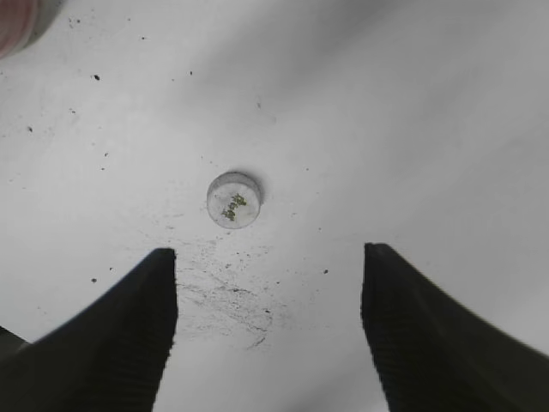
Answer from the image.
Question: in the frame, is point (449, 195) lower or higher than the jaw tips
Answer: higher

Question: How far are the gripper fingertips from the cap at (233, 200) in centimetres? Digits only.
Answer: 10.4

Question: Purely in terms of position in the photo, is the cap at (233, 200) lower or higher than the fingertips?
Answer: higher

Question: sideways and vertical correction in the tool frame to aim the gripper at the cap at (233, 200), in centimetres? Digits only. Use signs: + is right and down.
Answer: [-1.9, 2.3]

